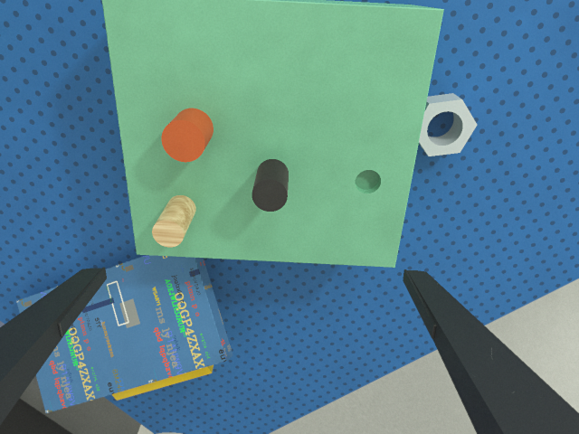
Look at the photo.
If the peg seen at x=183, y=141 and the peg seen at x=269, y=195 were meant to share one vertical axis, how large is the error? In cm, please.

4.5 cm

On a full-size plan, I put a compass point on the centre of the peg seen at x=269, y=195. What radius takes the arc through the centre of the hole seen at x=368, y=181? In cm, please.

4.9 cm

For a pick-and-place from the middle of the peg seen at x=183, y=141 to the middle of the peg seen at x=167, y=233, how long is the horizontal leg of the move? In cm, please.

4.5 cm

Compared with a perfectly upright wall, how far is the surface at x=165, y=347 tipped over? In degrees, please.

59 deg

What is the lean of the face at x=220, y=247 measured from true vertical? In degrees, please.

90 deg

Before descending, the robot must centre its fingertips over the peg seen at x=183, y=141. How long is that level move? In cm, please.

4.8 cm

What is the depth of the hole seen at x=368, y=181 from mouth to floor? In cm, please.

0.6 cm

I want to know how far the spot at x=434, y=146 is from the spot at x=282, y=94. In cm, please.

10.8 cm

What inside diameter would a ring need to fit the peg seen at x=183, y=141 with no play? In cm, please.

1.9 cm

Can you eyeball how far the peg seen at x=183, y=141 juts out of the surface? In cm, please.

2.2 cm

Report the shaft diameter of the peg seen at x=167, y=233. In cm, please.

1.5 cm

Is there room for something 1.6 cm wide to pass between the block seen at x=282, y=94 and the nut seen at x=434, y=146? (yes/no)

No

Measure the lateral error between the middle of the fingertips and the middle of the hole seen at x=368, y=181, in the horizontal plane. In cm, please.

5.1 cm

